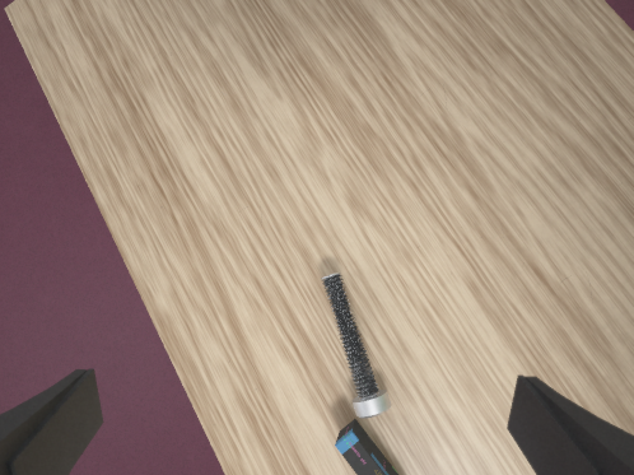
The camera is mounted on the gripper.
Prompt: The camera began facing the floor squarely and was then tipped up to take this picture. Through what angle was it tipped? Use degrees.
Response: About 13°.

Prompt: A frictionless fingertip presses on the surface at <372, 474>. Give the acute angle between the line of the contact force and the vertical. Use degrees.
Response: About 0°.

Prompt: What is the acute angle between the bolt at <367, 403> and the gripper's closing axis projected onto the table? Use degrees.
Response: About 72°.

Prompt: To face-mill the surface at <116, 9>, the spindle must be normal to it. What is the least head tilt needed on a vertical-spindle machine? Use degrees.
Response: About 0°.

